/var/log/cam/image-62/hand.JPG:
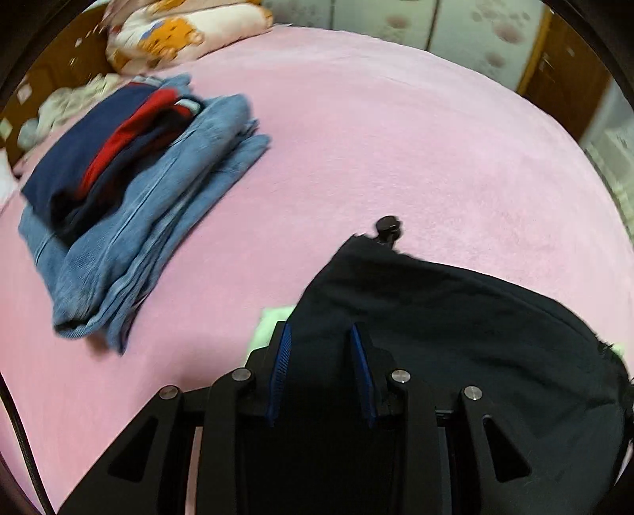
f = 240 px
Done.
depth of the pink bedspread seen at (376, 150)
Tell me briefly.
It's about 21.0 centimetres away.
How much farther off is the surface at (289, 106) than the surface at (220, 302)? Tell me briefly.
I'd say 12.0 centimetres.
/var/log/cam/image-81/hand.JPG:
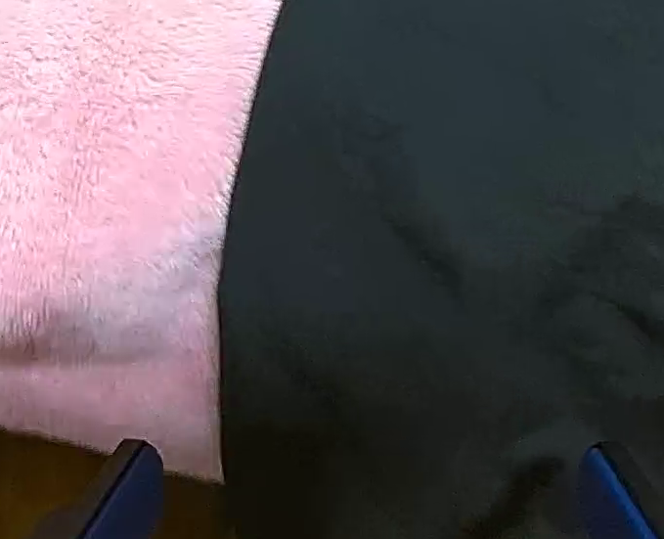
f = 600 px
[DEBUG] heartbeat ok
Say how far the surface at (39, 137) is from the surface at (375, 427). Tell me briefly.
Around 9.3 centimetres.
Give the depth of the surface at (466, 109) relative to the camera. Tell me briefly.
11.3 centimetres or so.
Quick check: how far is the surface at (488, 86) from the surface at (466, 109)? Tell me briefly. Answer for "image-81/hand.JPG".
Estimated: 0.7 centimetres.
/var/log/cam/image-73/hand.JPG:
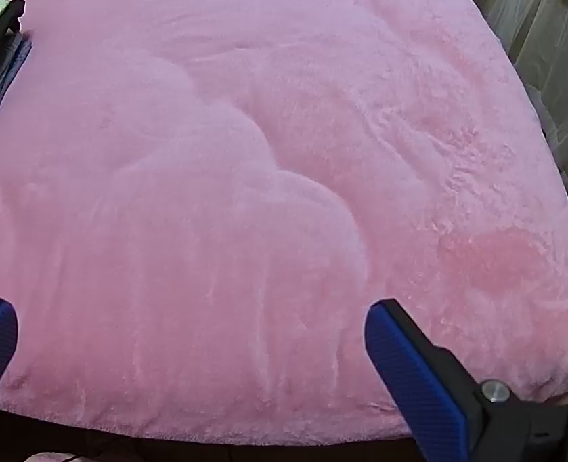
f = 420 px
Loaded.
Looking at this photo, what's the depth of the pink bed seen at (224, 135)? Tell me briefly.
I'd estimate 55.0 centimetres.
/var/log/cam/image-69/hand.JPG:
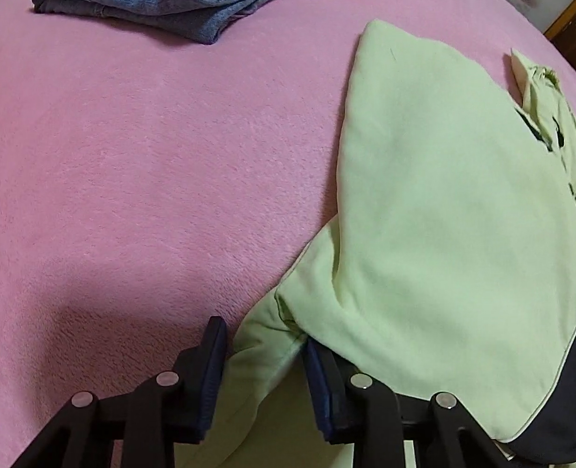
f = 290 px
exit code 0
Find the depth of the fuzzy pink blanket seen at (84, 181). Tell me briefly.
Roughly 12.0 centimetres.
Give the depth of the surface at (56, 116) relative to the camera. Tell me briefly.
Roughly 12.7 centimetres from the viewpoint.
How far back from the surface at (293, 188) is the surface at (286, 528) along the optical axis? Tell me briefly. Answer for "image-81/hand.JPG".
Around 2.3 centimetres, I think.
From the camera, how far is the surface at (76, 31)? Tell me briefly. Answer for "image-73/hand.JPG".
66.4 centimetres, roughly.
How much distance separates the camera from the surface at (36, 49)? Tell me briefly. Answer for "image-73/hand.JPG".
Maybe 63.9 centimetres.
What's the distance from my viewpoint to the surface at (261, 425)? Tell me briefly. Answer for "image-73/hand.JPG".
41.3 centimetres or so.
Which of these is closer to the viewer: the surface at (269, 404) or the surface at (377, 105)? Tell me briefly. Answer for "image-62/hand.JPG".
Should be the surface at (269, 404).
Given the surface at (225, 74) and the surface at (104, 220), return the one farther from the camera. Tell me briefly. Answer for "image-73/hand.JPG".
The more distant is the surface at (225, 74).
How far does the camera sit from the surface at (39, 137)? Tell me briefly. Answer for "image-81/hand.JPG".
It's about 11.1 centimetres away.
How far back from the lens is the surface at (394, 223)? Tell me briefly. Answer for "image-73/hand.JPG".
Around 49.9 centimetres.
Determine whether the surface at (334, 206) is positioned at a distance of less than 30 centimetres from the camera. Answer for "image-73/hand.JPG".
no
